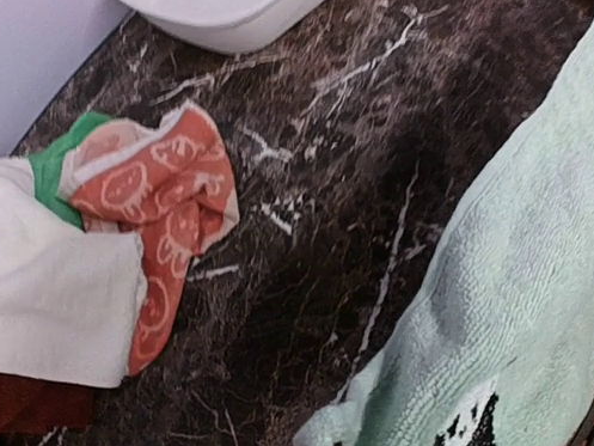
extra depth of the point at (73,7) over the point at (173,389)	138 millimeters
measured depth of the point at (323,22)	437 millimeters
the point at (237,79) depth estimate	427 millimeters
